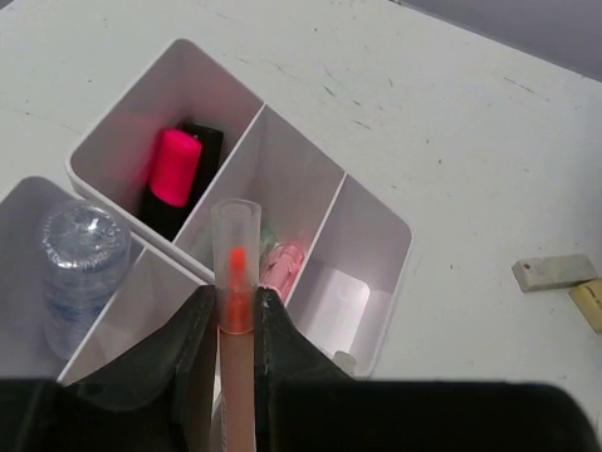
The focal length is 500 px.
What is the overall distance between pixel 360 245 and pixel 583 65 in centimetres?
41.4

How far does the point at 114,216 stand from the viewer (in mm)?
176

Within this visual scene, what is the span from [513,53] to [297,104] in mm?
244

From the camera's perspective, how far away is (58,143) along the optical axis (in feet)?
1.138

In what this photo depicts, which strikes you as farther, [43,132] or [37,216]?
[43,132]

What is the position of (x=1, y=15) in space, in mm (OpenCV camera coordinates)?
(-260, -184, 410)

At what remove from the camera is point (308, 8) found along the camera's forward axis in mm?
495

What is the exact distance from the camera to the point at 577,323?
1.139 feet

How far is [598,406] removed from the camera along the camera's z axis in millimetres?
316

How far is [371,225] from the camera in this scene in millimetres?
286

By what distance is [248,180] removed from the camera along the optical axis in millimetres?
272

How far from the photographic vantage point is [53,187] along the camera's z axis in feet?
0.583

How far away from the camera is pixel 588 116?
0.477m

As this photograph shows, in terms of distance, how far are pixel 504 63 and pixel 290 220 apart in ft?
1.048

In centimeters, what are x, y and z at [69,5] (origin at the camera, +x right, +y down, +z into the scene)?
(-20.9, -20.0, 43.4)

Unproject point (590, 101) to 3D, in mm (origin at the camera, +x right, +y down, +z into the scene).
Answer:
(269, -116, 490)

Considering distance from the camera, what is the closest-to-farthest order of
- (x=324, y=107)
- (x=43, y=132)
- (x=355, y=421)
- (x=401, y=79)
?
(x=355, y=421) < (x=43, y=132) < (x=324, y=107) < (x=401, y=79)

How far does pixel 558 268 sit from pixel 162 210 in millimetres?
273

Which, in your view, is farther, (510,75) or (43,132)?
(510,75)

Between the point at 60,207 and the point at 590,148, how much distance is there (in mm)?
443

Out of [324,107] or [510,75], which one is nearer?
[324,107]

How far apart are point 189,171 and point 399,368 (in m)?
0.172

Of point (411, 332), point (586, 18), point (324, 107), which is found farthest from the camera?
point (586, 18)
